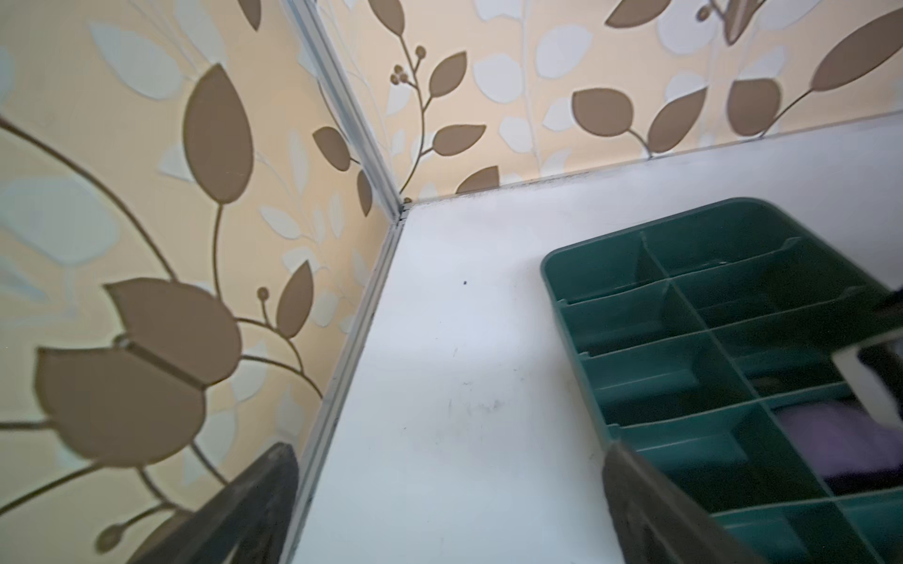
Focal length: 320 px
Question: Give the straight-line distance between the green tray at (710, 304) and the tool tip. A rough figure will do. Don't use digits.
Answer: Thirty-eight centimetres.

